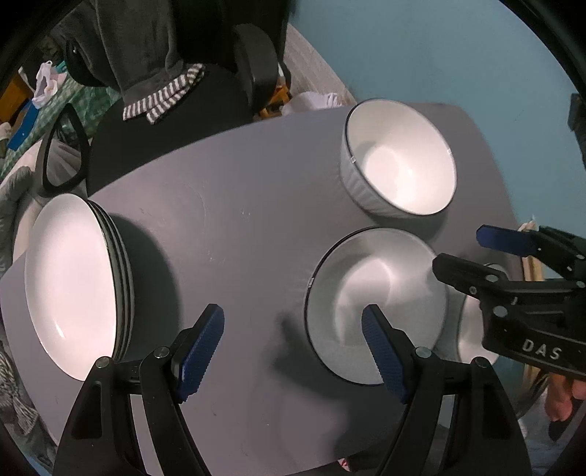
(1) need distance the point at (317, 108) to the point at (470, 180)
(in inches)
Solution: Around 19.7 in
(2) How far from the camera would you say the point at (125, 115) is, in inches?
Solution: Around 16.0 in
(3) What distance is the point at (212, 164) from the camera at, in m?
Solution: Around 0.195 m
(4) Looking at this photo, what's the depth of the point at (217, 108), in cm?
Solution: Around 44.2 cm
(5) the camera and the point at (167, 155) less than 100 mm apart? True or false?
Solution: False
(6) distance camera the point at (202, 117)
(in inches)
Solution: Around 17.2 in
